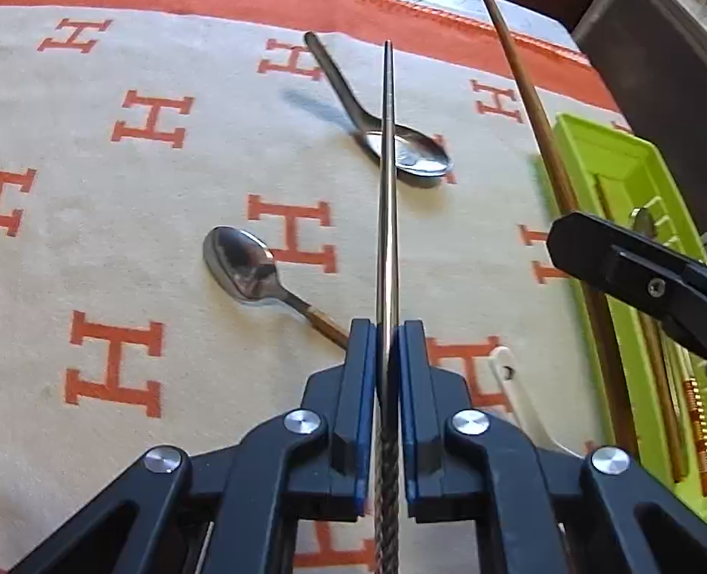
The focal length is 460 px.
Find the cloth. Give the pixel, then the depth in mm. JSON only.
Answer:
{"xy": [53, 204], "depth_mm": 215}

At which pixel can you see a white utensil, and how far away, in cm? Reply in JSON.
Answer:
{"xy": [509, 383], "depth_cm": 24.8}

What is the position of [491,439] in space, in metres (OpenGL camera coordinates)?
(0.024, -0.028, -0.077)

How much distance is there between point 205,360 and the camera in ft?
0.686

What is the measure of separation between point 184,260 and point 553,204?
0.263 m

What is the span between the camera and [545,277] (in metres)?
0.289

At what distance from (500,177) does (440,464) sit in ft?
0.937

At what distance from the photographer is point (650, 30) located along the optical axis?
2.198 ft

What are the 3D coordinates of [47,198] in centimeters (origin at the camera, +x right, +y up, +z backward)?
(-17.7, 4.2, -21.5)

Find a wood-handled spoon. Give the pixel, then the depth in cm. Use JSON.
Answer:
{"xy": [253, 270], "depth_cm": 23.1}

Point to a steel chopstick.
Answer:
(387, 204)

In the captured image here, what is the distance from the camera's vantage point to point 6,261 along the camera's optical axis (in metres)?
0.193

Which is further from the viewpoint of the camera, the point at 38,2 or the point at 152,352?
the point at 38,2

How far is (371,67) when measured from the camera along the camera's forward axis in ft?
1.116

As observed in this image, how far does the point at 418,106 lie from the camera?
332mm

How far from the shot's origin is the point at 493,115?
0.357 metres

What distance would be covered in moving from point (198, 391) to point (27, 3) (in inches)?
14.59

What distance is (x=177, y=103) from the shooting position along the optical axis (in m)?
0.269

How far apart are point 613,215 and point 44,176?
425mm

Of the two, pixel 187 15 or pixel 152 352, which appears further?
pixel 187 15

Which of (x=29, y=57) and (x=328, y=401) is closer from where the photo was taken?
(x=328, y=401)
